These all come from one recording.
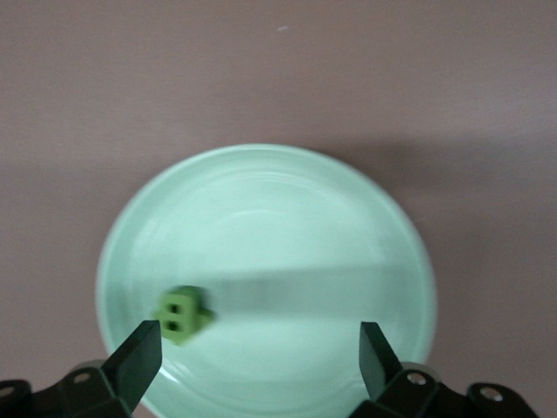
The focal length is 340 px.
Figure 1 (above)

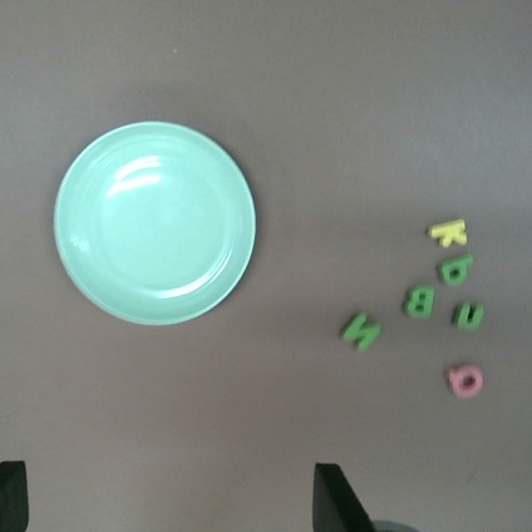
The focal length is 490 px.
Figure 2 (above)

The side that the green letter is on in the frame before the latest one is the left.
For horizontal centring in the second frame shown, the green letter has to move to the left.
